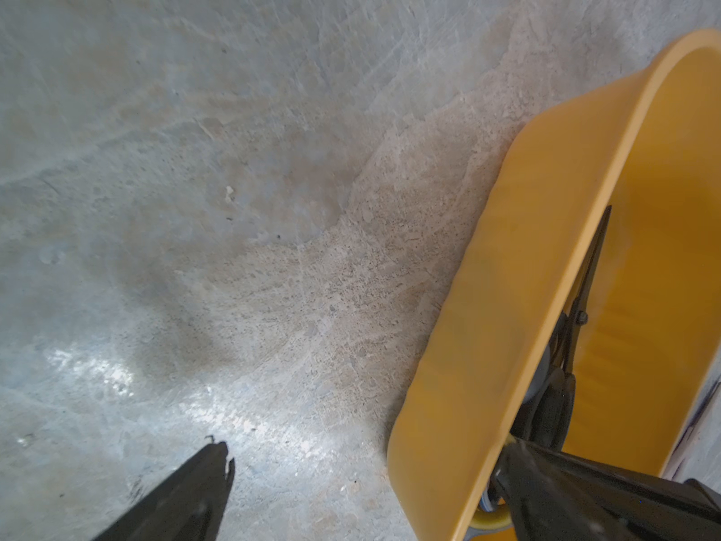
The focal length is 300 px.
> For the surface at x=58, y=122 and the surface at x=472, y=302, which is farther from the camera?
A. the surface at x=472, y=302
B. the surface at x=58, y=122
A.
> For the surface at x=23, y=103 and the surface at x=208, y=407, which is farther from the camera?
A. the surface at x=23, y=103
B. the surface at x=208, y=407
B.
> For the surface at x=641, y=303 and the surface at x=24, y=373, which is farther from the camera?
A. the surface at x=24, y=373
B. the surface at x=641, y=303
B.
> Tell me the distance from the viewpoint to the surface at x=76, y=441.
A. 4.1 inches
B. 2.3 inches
A.
